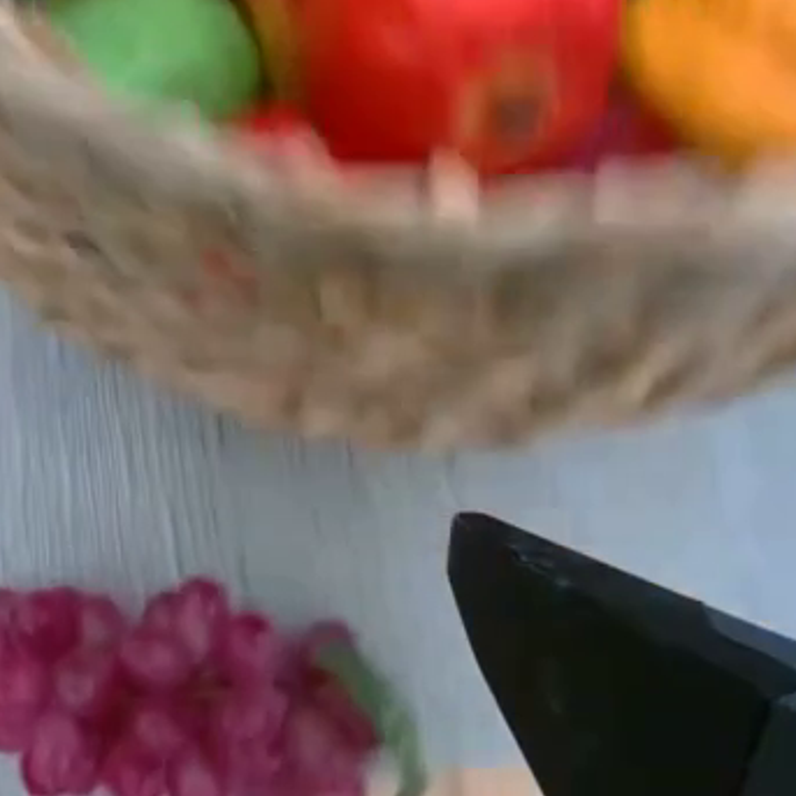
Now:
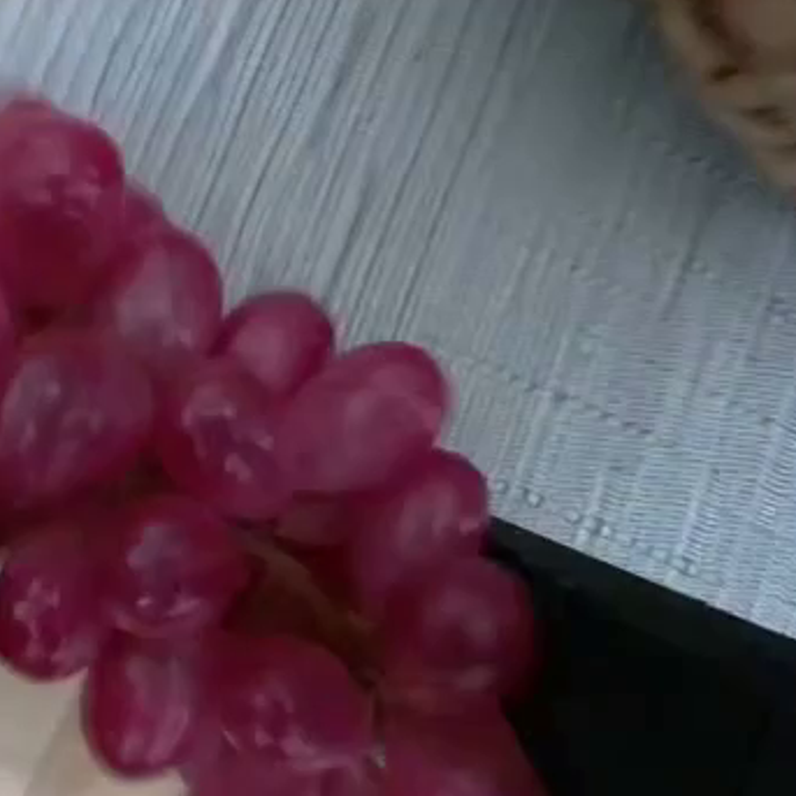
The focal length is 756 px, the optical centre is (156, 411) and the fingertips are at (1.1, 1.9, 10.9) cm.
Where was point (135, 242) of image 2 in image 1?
[75, 610]
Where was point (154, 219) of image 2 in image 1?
[76, 597]
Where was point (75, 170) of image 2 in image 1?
[37, 613]
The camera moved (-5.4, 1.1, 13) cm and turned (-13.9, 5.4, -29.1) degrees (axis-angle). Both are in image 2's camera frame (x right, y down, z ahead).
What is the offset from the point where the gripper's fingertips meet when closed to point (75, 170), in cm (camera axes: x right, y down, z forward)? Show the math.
Same point in image 1: (37, 613)
Lens distortion: small
Without the rotation = (37, 613) rotated by (13.9, -5.4, 29.1) degrees = (-69, 335)
Parallax in y = 335 - 170 = 165 px
Pixels from centre = 335 - 411 = -76 px
Depth = (focal length * move down - pixels from centre * move ahead) / parallax = (756 * 1.1 - (-76) * 13) / 165 = (831.6 - (-988)) / 165 = 1819.6 / 165 = 11.0 cm
Right of the camera = (x - centre x) * depth / focal length = (75 - 156) * 11.0 / 756 = -1.2 cm
Down from the camera = (y - centre y) * depth / focal length = (170 - 411) * 11.0 / 756 = -3.5 cm
Offset = (right, down, depth) - fingertips = (-1.2, -3.5, 11.0) - (1.1, 1.9, 10.9) = (-2.3, -5.4, 0.1) cm
Between the fingers? no
